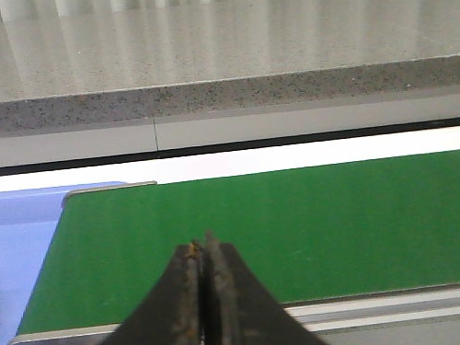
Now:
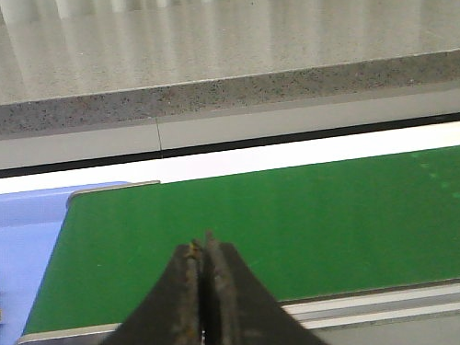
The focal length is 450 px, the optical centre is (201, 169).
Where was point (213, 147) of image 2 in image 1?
[211, 148]
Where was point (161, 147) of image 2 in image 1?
[158, 148]
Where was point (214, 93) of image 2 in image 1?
[212, 94]
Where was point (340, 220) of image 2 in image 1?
[338, 223]
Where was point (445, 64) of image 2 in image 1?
[442, 70]
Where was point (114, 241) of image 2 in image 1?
[110, 241]
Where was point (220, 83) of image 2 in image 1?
[217, 84]
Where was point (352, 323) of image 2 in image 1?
[349, 326]
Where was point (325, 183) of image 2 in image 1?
[322, 186]
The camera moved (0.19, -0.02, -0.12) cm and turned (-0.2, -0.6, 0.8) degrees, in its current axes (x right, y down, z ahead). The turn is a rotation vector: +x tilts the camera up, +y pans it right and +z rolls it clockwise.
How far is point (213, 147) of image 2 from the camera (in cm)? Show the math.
Match in image 1: (211, 148)
Lens distortion: small
Without the rotation = (211, 148) rotated by (0.2, 0.6, -0.8) degrees = (215, 146)
Disparity in x = 215 − 213 = 2 px, too small to triangulate
Depth ≈ 57.5 cm
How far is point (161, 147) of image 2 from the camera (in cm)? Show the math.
Match in image 1: (158, 148)
Lens distortion: small
Without the rotation = (158, 148) rotated by (0.2, 0.6, -0.8) degrees = (162, 147)
Disparity in x = 162 − 161 = 1 px, too small to triangulate
Depth ≈ 56.8 cm
